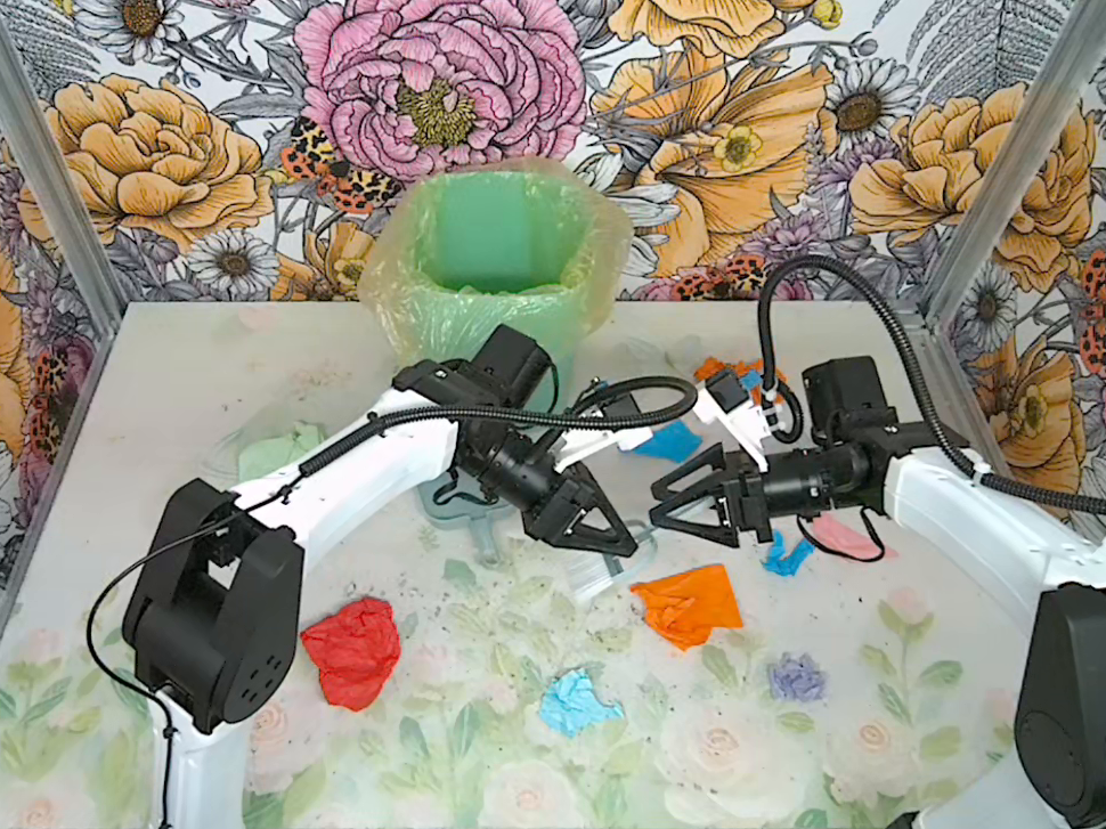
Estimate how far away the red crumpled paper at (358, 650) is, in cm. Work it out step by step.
Physical size ≈ 9.7 cm
Opposite edges: (340, 607), (376, 694)
Size in the image = √((376 − 340)² + (694 − 607)²) = 94 px
Focal length ≈ 870 px
Distance = focal length × physical size / size in the image = 870 × 9.7 / 94 = 89.8 cm
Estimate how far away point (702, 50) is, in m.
0.98
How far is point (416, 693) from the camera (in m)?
0.89
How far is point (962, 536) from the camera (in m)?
0.58
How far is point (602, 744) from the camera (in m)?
0.86
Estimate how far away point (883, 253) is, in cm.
121.5
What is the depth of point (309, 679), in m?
0.88
